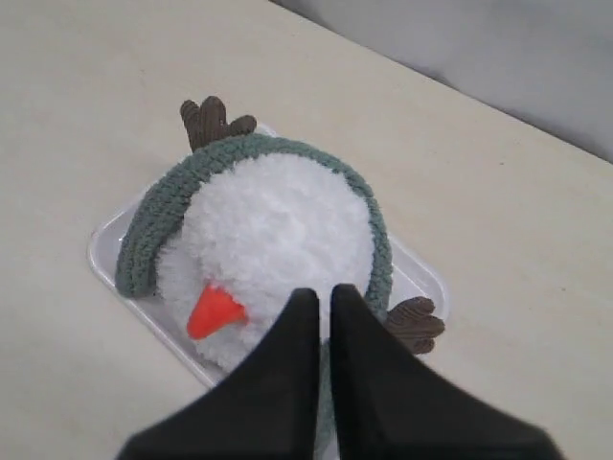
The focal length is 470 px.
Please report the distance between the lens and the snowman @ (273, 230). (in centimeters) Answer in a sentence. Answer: The camera is separated from the snowman @ (273, 230) by 21.9 cm.
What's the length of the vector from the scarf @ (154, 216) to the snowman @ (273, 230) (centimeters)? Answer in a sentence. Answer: The scarf @ (154, 216) and the snowman @ (273, 230) sit about 9.2 cm from each other.
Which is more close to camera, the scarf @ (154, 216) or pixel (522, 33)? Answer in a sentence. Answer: Depth-wise, of the scarf @ (154, 216) and pixel (522, 33), the nearer is the scarf @ (154, 216).
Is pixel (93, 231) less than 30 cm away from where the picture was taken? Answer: no
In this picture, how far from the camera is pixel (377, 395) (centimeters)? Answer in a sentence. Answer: In camera coordinates, pixel (377, 395) has a depth of 6.7 cm.
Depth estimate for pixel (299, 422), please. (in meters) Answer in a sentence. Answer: The camera is separated from pixel (299, 422) by 0.061 m.
